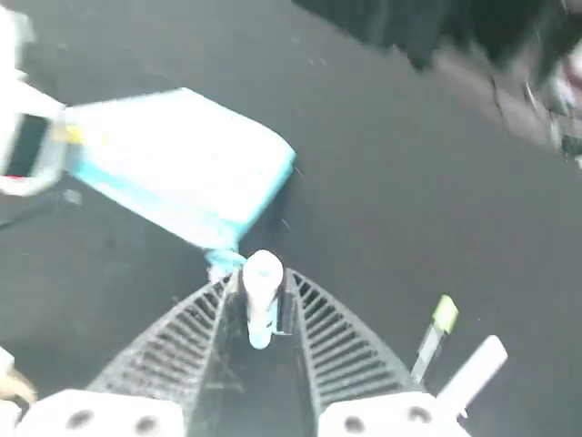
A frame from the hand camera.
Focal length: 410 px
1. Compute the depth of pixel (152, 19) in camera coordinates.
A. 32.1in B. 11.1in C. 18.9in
C
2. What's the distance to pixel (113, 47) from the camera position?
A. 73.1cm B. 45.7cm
B
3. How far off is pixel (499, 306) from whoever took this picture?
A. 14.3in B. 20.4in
A
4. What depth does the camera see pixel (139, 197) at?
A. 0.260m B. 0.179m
A
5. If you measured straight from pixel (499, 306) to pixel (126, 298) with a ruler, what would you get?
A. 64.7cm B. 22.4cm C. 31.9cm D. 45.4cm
C
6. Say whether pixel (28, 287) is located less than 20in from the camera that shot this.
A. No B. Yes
B
